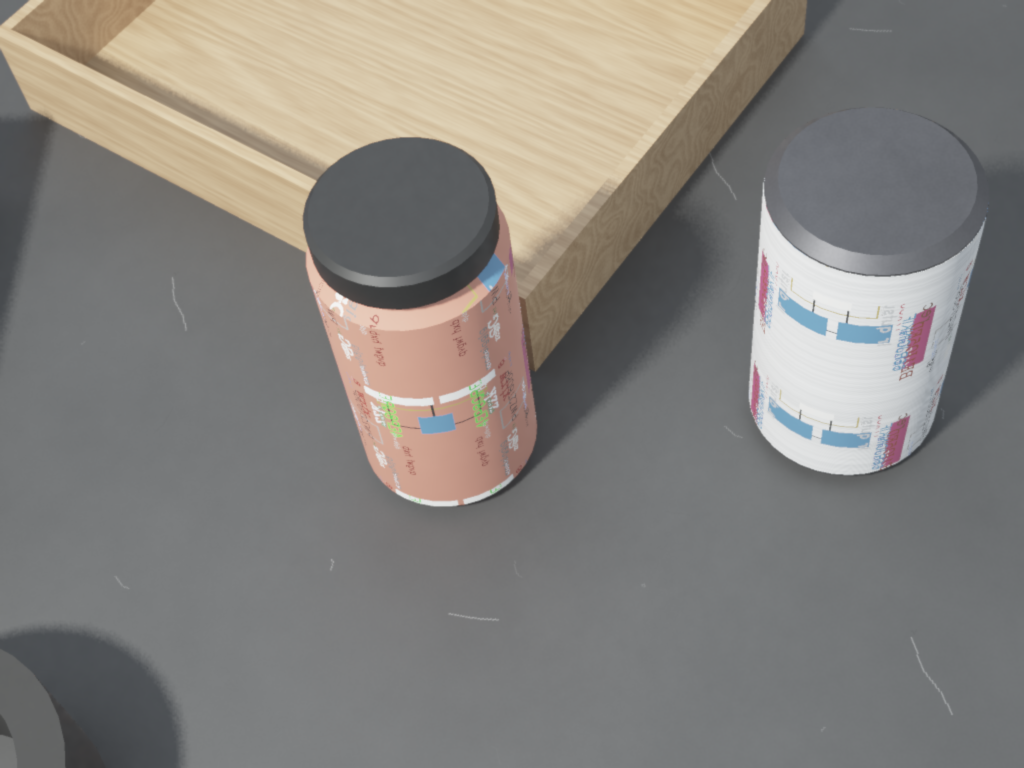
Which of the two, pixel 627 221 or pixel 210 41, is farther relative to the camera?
pixel 210 41

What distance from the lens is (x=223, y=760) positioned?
498 mm

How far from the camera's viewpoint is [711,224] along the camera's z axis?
60.5cm

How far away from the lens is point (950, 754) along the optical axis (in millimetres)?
478

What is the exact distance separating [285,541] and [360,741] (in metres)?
0.08

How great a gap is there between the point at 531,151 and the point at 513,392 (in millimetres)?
161

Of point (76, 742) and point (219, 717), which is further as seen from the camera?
point (219, 717)

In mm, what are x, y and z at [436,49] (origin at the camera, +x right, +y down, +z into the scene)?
(-33, -147, 669)

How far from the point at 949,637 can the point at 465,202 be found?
214mm

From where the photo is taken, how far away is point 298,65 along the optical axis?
0.67m

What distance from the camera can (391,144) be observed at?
0.46 metres

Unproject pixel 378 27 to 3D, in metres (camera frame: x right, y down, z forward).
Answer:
(-0.060, -0.159, 0.680)

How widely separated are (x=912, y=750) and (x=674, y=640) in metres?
0.08

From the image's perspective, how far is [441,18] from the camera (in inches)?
26.77

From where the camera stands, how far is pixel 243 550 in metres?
0.54

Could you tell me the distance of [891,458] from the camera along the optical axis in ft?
1.73

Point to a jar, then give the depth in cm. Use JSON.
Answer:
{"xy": [423, 317], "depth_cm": 44.9}

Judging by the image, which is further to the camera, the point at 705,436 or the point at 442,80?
the point at 442,80
